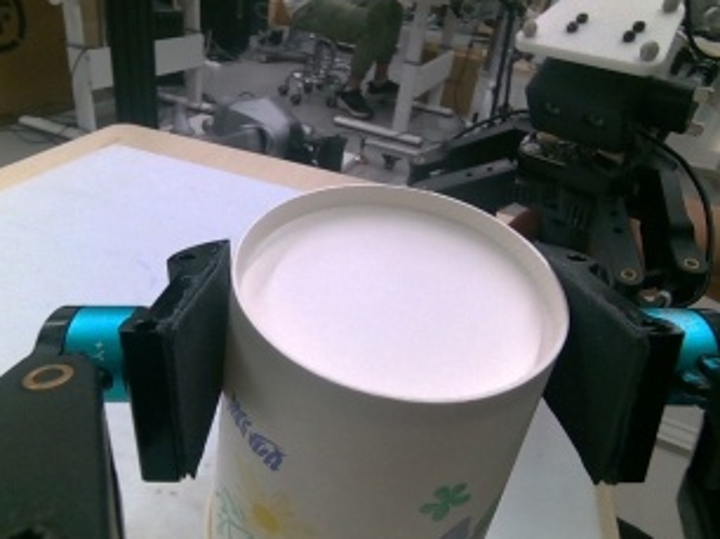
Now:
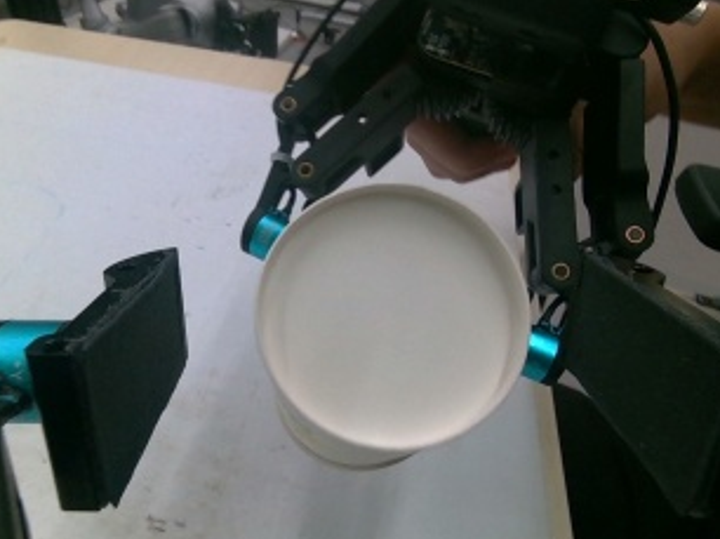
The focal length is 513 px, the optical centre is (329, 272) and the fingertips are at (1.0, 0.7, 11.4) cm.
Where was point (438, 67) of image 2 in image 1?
[528, 162]
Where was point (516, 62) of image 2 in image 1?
[583, 159]
